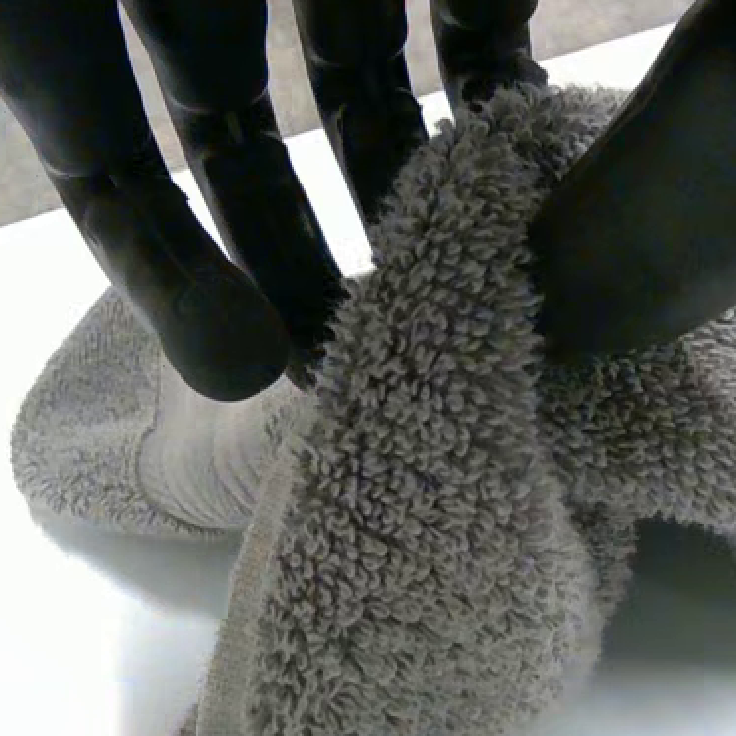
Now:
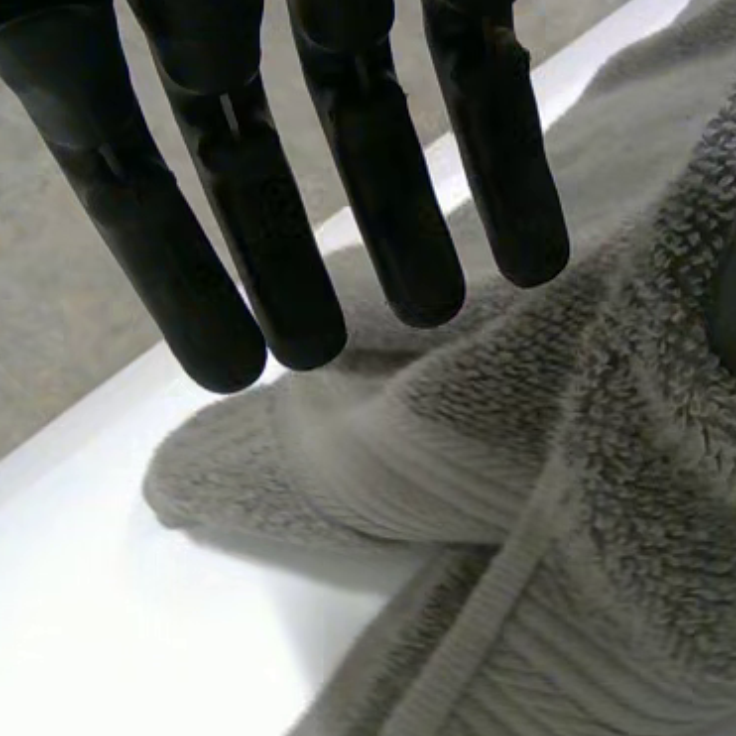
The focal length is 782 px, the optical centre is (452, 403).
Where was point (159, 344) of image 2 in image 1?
[7, 227]
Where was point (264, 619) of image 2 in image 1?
[4, 546]
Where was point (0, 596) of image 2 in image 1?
out of view
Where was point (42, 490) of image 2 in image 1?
out of view
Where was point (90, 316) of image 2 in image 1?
out of view
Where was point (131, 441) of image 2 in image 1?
out of view
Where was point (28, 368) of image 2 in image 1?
out of view
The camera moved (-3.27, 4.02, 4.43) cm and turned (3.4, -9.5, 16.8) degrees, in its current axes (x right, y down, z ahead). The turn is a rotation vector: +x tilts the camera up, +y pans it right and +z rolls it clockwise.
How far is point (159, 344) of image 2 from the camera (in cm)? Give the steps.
In image 1: (7, 227)
Lens distortion: small
With the camera's turn undone = (7, 227) rotated by (-3.4, 9.5, -16.8) degrees = (144, 393)
Shift in y = 393 − 344 = 49 px
Pixels from centre = 393 − 403 = -10 px
Depth = (focal length × move down − pixels from centre × move ahead) / shift = (782 × 4.02 − (-10) × 4.43) / 49 = (3143.64 − (-44.3)) / 49 = 3187.94 / 49 = 65.1 cm
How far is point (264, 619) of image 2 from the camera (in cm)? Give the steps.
In image 1: (4, 546)
Lens distortion: small
With the camera's turn undone = (4, 546) rotated by (-3.4, 9.5, -16.8) degrees = (217, 681)
Shift in y = 681 − 619 = 62 px
Pixels from centre = 681 − 403 = 278 px
Depth = (focal length × move down − pixels from centre × move ahead) / shift = (782 × 4.02 − 278 × 4.43) / 62 = (3143.64 − 1231.54) / 62 = 1912.1 / 62 = 30.8 cm
